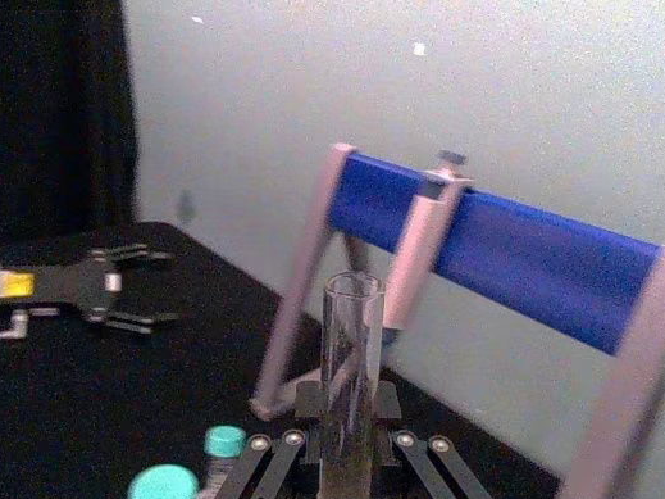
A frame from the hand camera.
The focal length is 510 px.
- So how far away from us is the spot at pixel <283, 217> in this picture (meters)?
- 0.710 meters or so.
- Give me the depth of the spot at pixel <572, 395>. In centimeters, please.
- Somewhere near 45.6 centimeters.
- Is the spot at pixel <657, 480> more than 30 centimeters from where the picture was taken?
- yes
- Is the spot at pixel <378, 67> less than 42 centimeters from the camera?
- no
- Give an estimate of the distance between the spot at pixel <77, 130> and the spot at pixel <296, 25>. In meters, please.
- Approximately 0.559 meters.
